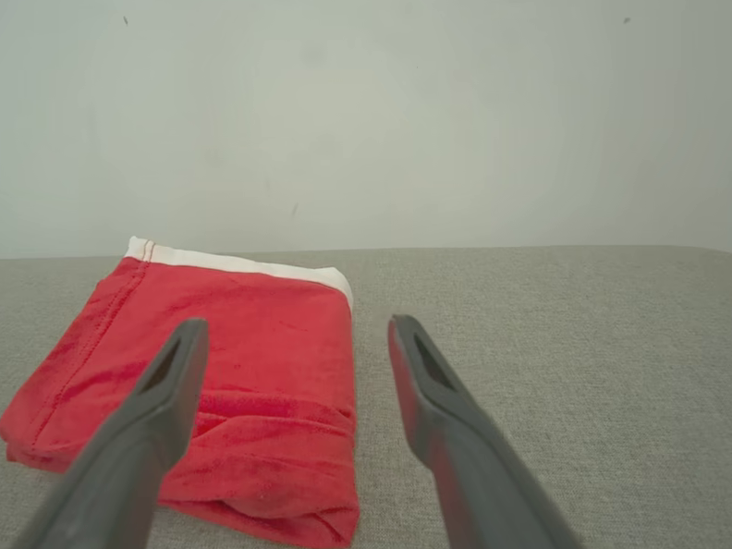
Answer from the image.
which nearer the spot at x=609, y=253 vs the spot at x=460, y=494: The spot at x=460, y=494.
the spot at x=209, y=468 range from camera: 17.4cm.
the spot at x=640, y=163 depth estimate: 59.2cm.
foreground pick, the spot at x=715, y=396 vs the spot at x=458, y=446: The spot at x=458, y=446.
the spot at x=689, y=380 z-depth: 27.7cm.
